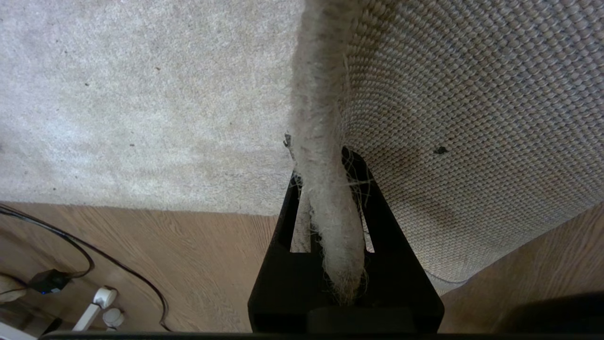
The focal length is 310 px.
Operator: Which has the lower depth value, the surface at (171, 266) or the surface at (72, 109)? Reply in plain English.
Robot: The nearer to the camera, of the surface at (171, 266) and the surface at (72, 109), is the surface at (72, 109).
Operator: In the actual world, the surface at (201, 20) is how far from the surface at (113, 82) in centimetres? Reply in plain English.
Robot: The surface at (201, 20) and the surface at (113, 82) sit about 13.3 centimetres from each other.
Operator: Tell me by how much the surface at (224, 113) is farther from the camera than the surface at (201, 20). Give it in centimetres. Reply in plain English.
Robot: The distance from the camera to the surface at (224, 113) exceeds that to the surface at (201, 20) by 6.0 centimetres.
